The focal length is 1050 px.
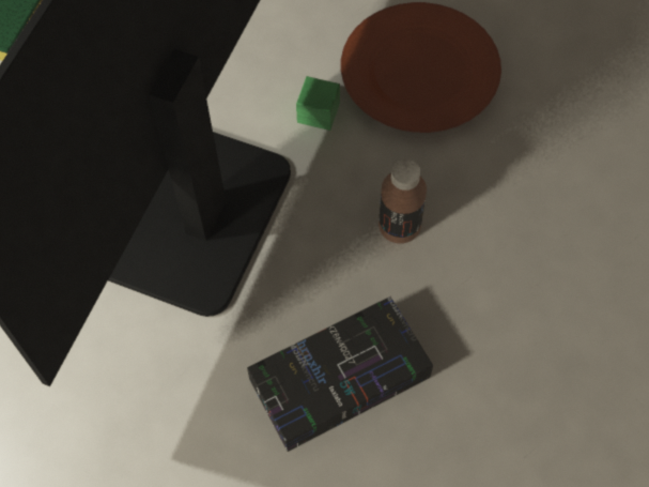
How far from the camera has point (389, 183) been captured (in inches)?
43.63

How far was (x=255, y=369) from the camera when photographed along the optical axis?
3.533ft

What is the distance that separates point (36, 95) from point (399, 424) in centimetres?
53.1

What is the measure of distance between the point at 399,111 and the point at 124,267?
14.71 inches

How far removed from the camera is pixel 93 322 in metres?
1.14

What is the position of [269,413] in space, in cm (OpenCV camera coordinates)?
(-5.6, 17.3, 106.8)

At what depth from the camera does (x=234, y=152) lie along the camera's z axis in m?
1.23

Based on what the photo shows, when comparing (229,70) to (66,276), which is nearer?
(66,276)

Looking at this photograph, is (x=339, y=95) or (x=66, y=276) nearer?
(x=66, y=276)

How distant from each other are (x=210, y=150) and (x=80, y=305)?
0.731 feet

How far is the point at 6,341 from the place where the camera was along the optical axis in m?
1.14

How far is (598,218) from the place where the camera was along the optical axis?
1197 mm

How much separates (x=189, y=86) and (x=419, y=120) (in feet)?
1.21

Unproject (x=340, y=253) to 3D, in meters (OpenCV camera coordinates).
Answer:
(0.018, 0.011, 1.180)

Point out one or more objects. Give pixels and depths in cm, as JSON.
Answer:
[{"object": "plate", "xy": [420, 66], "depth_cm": 129.2}, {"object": "sponge", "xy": [0, 16], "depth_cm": 130.6}, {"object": "bottle", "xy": [402, 202], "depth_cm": 110.9}, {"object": "box", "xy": [339, 373], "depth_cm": 107.4}]

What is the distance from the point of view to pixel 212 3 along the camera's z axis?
40.27 inches

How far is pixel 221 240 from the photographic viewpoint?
1.18 meters
